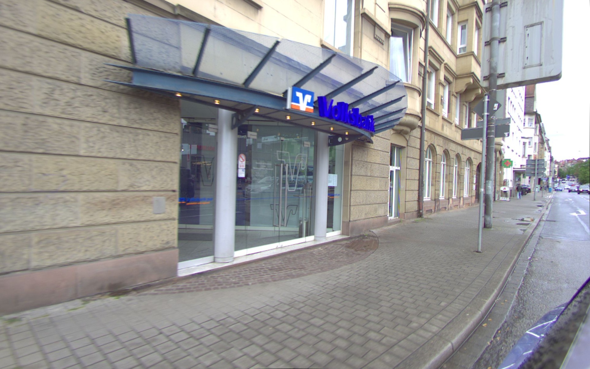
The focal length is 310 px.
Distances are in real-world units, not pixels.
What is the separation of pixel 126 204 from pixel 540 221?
15.4 m

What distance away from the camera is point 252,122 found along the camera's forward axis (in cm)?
821

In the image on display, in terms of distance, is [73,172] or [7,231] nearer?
[7,231]

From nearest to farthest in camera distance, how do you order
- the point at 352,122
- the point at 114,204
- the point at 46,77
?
the point at 46,77 → the point at 114,204 → the point at 352,122

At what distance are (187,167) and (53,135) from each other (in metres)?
5.09

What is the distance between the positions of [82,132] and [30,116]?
457 mm

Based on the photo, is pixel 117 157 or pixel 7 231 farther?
pixel 117 157

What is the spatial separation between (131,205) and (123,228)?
0.28m

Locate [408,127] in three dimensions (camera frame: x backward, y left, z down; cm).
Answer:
(-1004, -386, -169)

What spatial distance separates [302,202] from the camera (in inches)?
335

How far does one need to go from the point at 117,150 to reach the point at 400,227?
8.01m

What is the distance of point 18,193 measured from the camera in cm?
305

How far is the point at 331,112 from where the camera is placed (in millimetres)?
4931

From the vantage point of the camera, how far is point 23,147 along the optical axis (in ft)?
10.00

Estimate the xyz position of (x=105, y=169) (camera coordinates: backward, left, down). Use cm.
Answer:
(-361, 219, -13)

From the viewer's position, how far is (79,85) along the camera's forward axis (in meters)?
3.43

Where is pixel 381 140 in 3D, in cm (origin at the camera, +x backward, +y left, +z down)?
(-909, -270, -117)

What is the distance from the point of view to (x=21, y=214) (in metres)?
3.07

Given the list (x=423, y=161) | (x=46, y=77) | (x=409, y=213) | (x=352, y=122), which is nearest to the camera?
(x=46, y=77)

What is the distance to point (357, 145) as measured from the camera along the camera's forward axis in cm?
805

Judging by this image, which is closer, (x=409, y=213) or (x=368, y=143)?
(x=368, y=143)

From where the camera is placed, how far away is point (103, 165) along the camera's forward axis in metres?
3.59

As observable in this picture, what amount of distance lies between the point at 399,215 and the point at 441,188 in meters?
4.24
